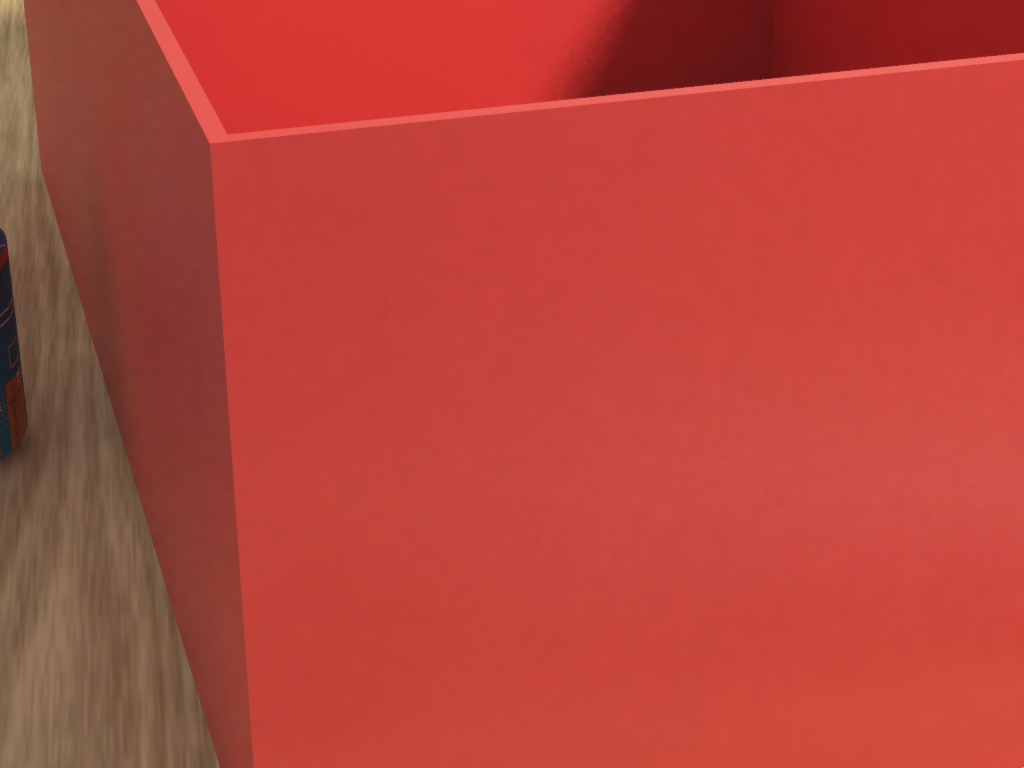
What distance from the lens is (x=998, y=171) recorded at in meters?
0.558

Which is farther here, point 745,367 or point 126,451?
point 126,451

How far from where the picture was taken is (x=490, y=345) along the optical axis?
1.761ft

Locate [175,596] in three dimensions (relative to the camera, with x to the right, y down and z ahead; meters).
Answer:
(-0.110, 0.069, 0.715)

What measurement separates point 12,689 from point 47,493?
0.421 ft

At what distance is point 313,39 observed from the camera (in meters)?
1.115

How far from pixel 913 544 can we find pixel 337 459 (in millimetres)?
168

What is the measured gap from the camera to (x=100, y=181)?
783 mm

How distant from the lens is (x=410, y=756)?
582mm

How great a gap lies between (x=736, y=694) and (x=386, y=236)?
17.6 cm

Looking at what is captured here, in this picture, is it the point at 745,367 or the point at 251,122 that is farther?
the point at 251,122

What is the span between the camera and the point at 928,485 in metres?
0.594

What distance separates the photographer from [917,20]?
40.17 inches

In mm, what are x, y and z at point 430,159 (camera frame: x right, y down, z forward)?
(-19, -52, 511)

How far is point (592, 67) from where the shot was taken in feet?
3.825

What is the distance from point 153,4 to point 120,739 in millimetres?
223

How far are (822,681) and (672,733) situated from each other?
1.78 inches

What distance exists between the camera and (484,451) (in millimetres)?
549

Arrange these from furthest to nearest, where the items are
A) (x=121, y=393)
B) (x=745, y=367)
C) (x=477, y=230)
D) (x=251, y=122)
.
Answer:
(x=251, y=122) > (x=121, y=393) > (x=745, y=367) > (x=477, y=230)

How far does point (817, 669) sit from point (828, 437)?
73 millimetres

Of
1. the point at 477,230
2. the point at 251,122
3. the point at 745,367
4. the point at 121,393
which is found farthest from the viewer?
the point at 251,122

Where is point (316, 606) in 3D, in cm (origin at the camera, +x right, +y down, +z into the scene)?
(-4.9, 5.6, 55.4)
